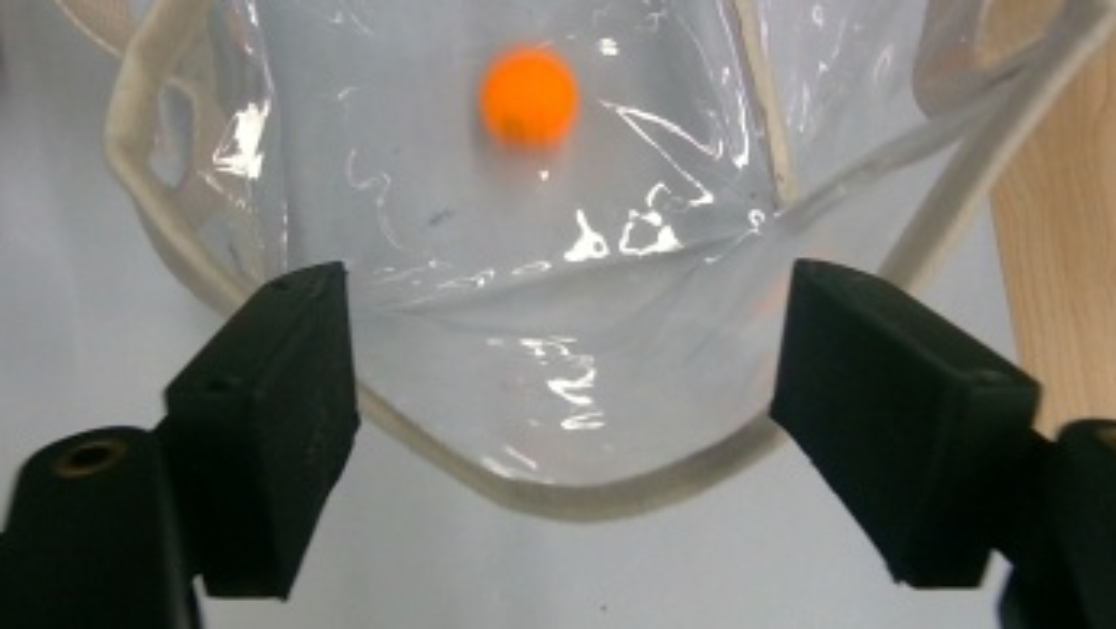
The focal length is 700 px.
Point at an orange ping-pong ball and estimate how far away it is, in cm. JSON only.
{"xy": [530, 95], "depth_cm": 30.6}
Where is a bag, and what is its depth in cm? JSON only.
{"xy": [811, 82], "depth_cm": 31.5}
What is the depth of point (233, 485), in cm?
7.2
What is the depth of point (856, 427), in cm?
9.0
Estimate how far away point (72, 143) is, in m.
0.32
